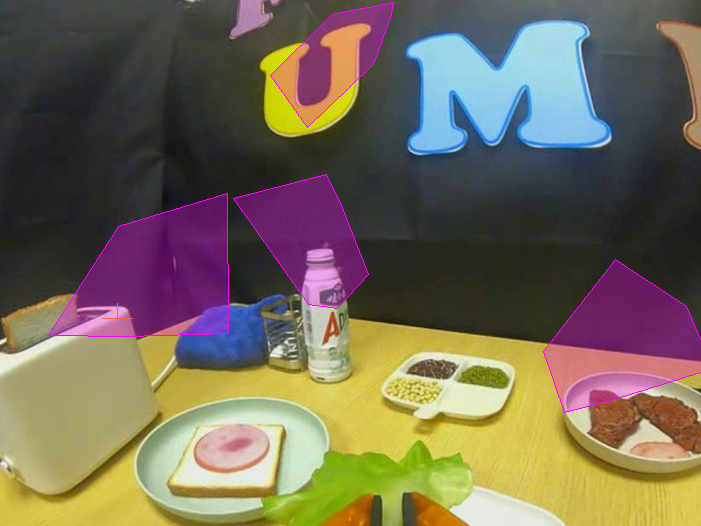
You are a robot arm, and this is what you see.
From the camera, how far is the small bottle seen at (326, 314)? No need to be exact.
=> 54 cm, roughly.
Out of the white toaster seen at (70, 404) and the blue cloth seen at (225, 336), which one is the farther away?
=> The more distant is the blue cloth.
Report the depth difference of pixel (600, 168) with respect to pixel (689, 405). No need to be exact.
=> I'd say 20 cm.
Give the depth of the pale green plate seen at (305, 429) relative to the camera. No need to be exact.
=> 40 cm, roughly.
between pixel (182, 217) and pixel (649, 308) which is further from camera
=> Pixel (182, 217), it's more distant.
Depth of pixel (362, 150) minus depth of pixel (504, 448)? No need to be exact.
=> 42 cm.
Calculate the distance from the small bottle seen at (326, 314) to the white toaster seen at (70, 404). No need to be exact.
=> Estimated: 35 cm.
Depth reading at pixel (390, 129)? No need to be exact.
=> Its depth is about 73 cm.
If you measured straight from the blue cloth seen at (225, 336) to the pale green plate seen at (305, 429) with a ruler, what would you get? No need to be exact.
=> Looks like 29 cm.
